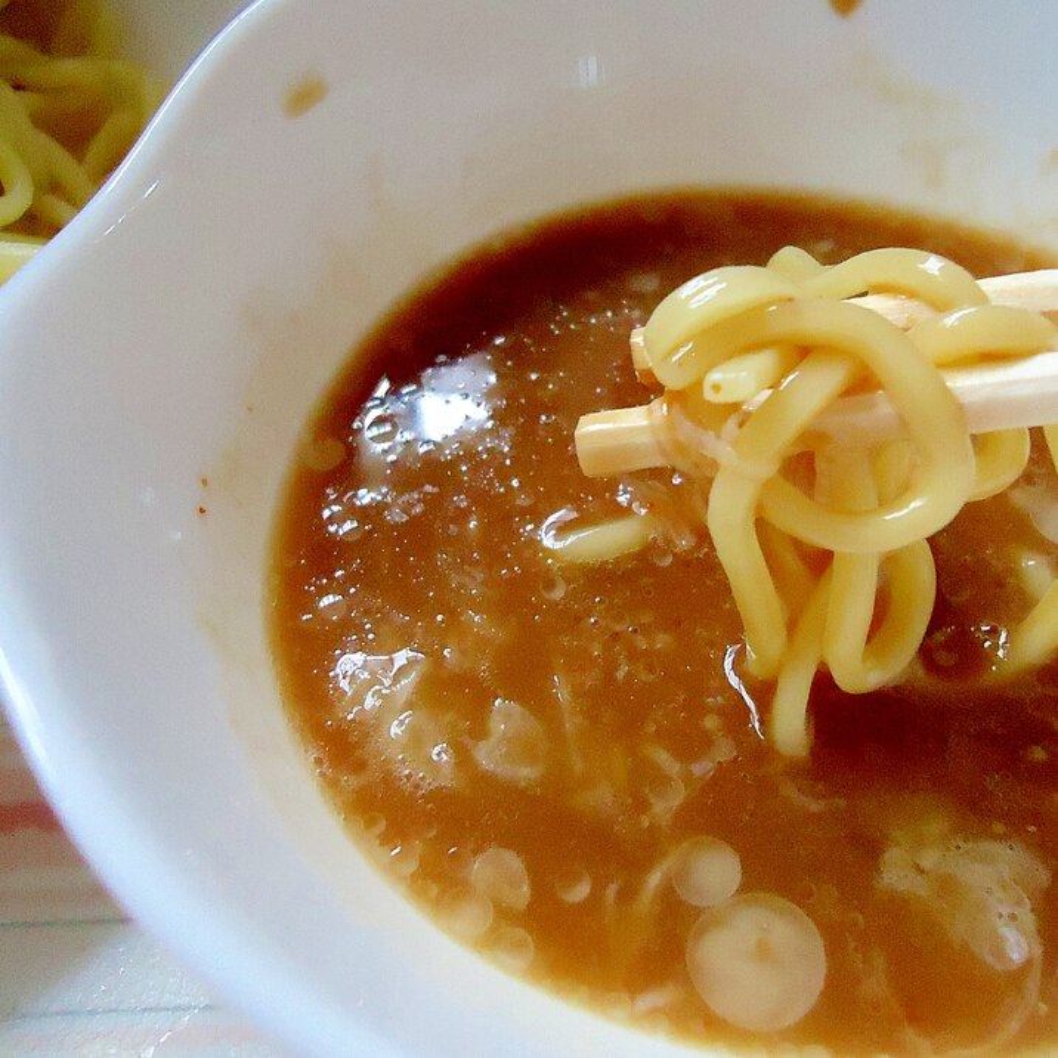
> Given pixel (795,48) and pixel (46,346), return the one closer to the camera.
Pixel (46,346)
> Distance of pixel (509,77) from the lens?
214 millimeters
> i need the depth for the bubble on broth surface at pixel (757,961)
169 millimeters
